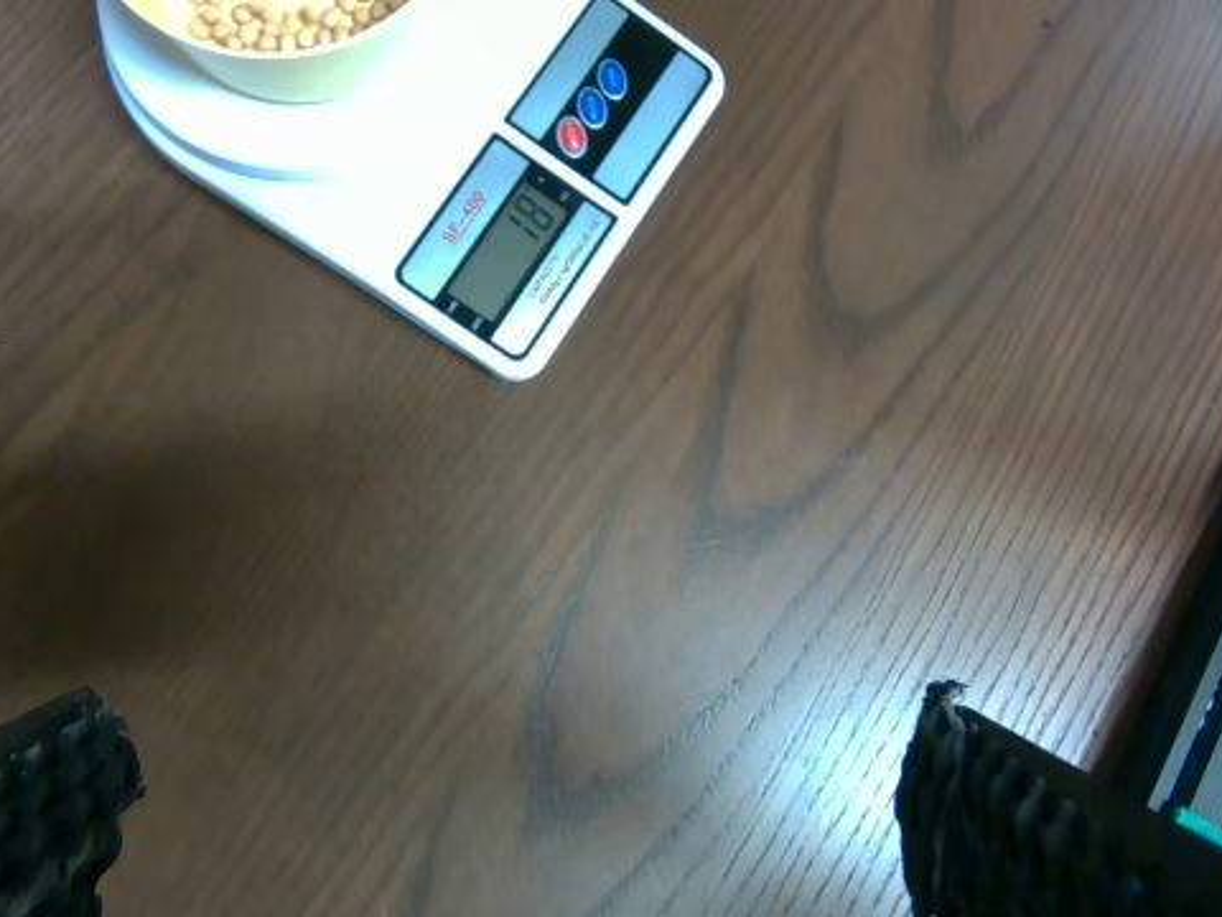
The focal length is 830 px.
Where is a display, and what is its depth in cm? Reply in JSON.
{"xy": [525, 227], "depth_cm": 30.3}
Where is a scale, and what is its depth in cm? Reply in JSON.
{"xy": [462, 182], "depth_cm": 30.1}
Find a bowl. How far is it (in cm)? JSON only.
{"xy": [309, 75], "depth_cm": 25.4}
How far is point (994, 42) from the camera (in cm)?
34.7
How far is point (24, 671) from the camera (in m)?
0.29
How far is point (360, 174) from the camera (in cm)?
29.8
